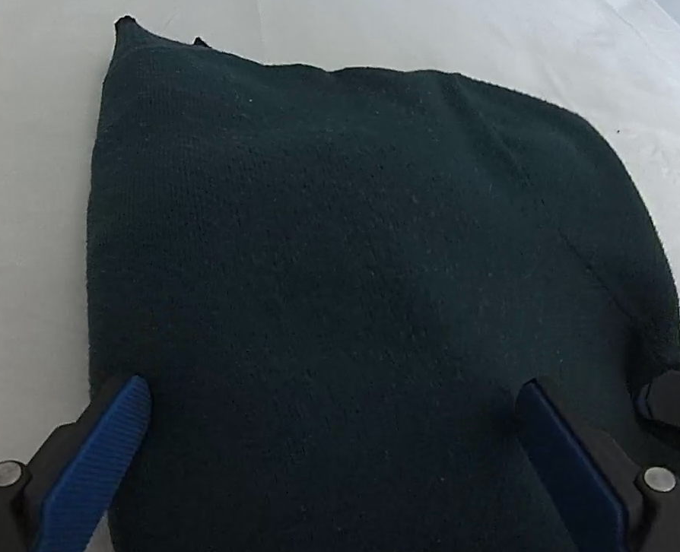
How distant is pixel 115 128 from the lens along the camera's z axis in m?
0.158

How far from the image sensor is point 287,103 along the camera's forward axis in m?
0.173

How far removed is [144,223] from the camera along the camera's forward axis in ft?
0.430

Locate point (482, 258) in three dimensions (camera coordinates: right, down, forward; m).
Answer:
(0.047, -0.005, 0.151)

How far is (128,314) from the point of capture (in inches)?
4.76

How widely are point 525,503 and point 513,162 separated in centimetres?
13.7

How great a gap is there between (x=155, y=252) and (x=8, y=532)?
8.8 centimetres

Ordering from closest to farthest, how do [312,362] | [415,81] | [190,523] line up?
[190,523], [312,362], [415,81]

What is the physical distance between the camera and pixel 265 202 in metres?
0.137

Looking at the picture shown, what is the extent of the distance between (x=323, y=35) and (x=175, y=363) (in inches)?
9.83

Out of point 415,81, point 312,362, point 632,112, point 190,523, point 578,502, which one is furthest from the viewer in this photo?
point 632,112

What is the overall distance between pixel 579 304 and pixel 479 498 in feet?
0.290

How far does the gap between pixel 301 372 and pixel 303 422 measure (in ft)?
0.042

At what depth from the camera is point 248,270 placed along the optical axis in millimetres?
126

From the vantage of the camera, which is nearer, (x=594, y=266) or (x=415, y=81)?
(x=594, y=266)

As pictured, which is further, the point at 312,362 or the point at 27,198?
the point at 27,198

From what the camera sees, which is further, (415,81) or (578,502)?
(415,81)

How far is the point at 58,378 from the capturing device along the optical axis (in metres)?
0.134

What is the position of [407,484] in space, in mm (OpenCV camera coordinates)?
(17, 52, 108)

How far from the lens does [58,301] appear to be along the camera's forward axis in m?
0.148

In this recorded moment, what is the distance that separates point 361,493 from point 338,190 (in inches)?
3.48

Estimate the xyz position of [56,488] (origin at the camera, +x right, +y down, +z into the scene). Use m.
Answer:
(-0.050, 0.039, 0.067)

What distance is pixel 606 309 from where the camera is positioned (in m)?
0.164
